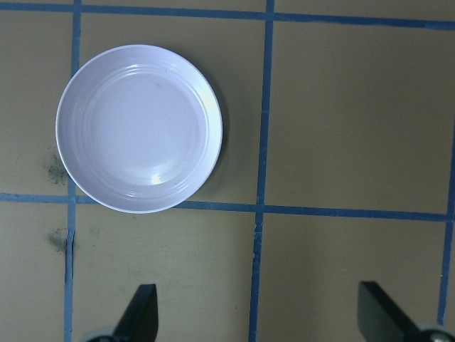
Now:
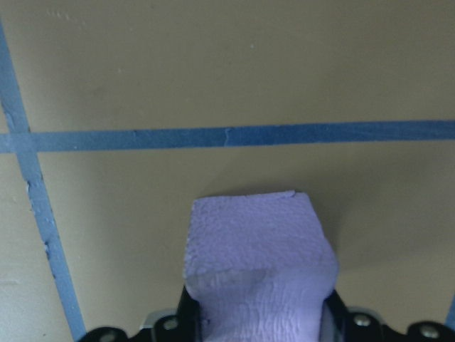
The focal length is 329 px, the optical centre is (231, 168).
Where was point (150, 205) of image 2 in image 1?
[302, 239]
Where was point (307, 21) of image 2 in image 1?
[368, 174]
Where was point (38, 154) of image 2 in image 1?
[263, 213]
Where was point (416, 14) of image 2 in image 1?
[404, 175]
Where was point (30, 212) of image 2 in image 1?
[252, 238]
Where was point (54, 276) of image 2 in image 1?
[251, 272]
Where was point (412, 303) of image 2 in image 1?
[419, 305]
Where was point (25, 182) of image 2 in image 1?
[254, 224]
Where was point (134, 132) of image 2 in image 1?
[302, 208]
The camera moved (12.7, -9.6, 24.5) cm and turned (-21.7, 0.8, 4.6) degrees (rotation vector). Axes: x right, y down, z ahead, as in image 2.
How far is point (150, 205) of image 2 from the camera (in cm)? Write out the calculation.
Match in image 1: (302, 239)
Lens distortion: small
Without the rotation = (302, 239) rotated by (21.7, -0.8, -4.6) degrees = (297, 107)
Shift in x = 297 - 150 = 147 px
Pixels from centre = 297 - 231 = 66 px
Depth = (focal length · move right - pixels from centre · move ahead) / shift = (329 · 12.7 - 66 · 24.5) / 147 = (4178.3 - 1617) / 147 = 2561.3 / 147 = 17.4 cm
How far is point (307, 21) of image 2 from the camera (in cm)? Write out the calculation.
Match in image 1: (368, 174)
Lens distortion: small
Without the rotation = (368, 174) rotated by (21.7, -0.8, -4.6) degrees = (367, 32)
Shift in x = 367 - 307 = 60 px
Pixels from centre = 367 - 231 = 136 px
Depth = (focal length · move right - pixels from centre · move ahead) / shift = (329 · 12.7 - 136 · 24.5) / 60 = (4178.3 - 3332) / 60 = 846.3 / 60 = 14.1 cm
